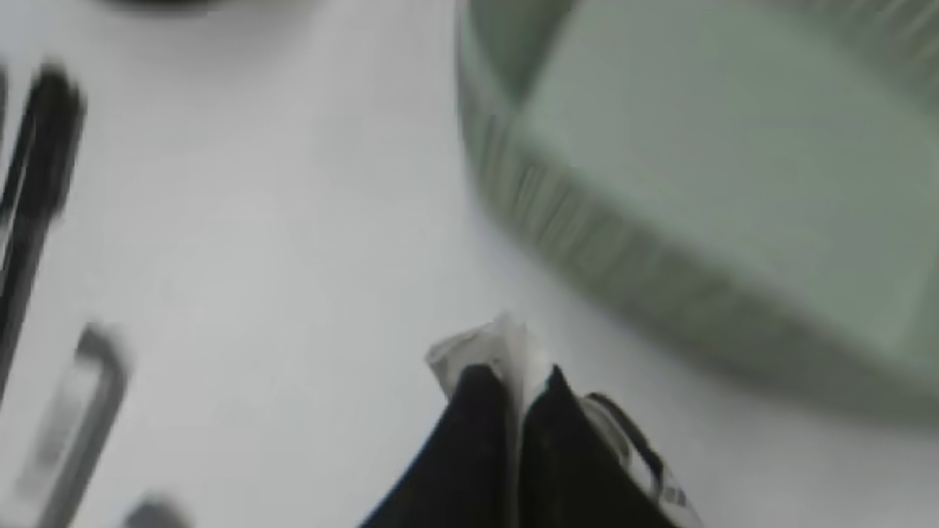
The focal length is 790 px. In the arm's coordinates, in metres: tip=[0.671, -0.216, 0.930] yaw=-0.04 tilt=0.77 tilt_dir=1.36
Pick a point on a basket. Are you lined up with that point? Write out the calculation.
Basket: at (754, 119)
Where the gripper would land if lowered straight down: (434, 491)
Gap right in the picture ≈ 0.125 m
Gap up in the picture ≈ 0.144 m
Picture right, in the arm's axes = (cos(yaw), sin(yaw)) = (cos(-0.04), sin(-0.04)) = (0.999, -0.040)
Picture up, in the arm's axes = (-sin(yaw), cos(yaw)) = (0.040, 0.999)
Move = gap right × picture right + gap up × picture up = 0.125 × (0.999, -0.040) + 0.144 × (0.040, 0.999) = (0.131, 0.139) m
New position = tip + move = (0.671, -0.216) + (0.131, 0.139) = (0.802, -0.077) m
Distance to move = √(0.131² + 0.139²) = 0.191 m
Lined up (within 0.02 m)? 0.191 ≥ 0.02, so no
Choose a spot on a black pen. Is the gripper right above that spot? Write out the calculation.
Black pen: at (52, 122)
Where the gripper would land if lowered straight down: (434, 491)
Gap right in the picture ≈ -0.126 m
Gap up in the picture ≈ 0.114 m
Picture right, in the arm's axes = (cos(yaw), sin(yaw)) = (cos(-0.04), sin(-0.04)) = (0.999, -0.040)
Picture up, in the arm's axes = (-sin(yaw), cos(yaw)) = (0.040, 0.999)
Move = gap right × picture right + gap up × picture up = -0.126 × (0.999, -0.040) + 0.114 × (0.040, 0.999) = (-0.121, 0.119) m
New position = tip + move = (0.671, -0.216) + (-0.121, 0.119) = (0.550, -0.097) m
Distance to move = √((-0.121)² + 0.119²) = 0.170 m
Lined up (within 0.02 m)? 0.170 ≥ 0.02, so no
